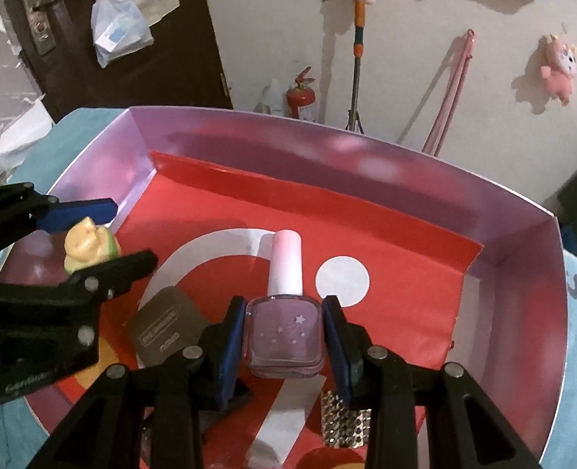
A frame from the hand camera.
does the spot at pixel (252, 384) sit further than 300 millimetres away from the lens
No

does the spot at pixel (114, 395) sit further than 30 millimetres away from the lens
Yes

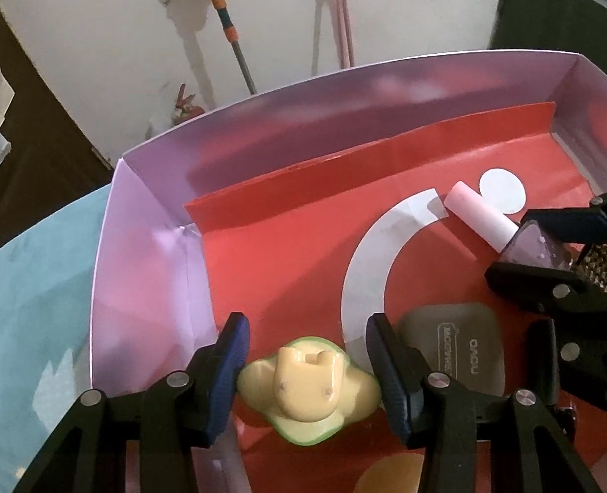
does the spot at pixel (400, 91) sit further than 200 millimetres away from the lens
No

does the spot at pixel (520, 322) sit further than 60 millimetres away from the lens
Yes

